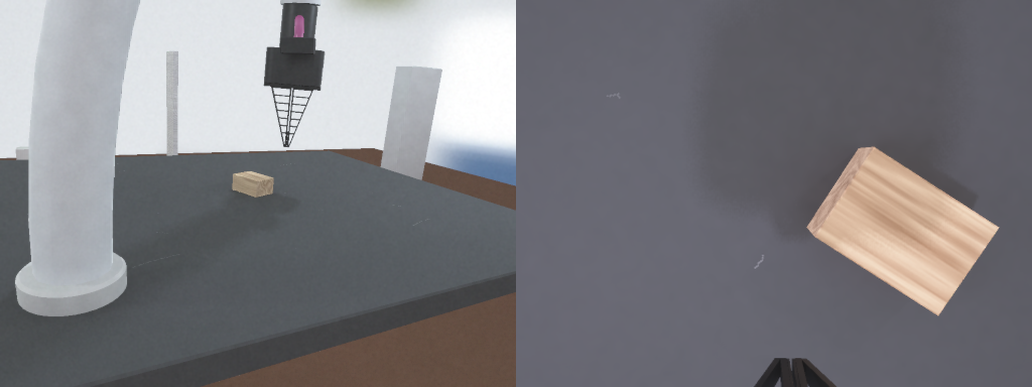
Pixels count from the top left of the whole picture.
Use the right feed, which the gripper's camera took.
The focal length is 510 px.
Right or left: which way to slide the gripper toward the block?
a: left b: right

b: right

how much further forward from the fingertips to the block
a: 75 millimeters b: 51 millimeters c: 35 millimeters

b: 51 millimeters

